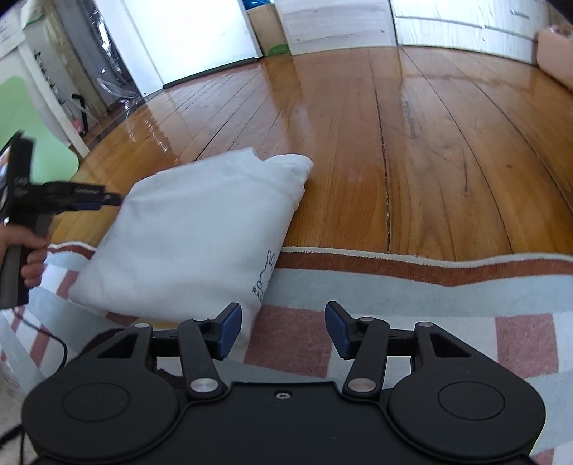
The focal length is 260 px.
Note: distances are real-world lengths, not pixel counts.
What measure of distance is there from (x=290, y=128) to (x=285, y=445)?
0.466 m

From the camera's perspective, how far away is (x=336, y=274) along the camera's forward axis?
0.762ft

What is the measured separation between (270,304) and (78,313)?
307 millimetres

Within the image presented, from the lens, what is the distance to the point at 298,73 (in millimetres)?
661

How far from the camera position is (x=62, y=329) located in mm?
303

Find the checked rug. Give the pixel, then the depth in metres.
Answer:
[429, 286], 0.196 metres

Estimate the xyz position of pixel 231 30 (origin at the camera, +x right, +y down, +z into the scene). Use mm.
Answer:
(-221, -1004, 922)

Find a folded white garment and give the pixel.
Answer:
(200, 236)

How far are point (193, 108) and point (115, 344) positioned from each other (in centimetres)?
83.9

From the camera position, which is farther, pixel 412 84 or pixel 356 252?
pixel 412 84

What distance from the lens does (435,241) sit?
0.725 feet

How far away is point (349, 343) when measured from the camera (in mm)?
90

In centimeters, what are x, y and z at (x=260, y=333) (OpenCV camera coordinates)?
(-1.6, 7.2, 21.9)

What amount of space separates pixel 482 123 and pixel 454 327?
1.169 feet

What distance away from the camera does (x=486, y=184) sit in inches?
9.41

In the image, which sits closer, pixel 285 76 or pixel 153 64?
pixel 285 76

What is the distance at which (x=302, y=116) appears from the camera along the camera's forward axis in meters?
0.457

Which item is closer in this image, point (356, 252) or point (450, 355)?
point (450, 355)

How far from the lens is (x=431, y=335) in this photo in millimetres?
79
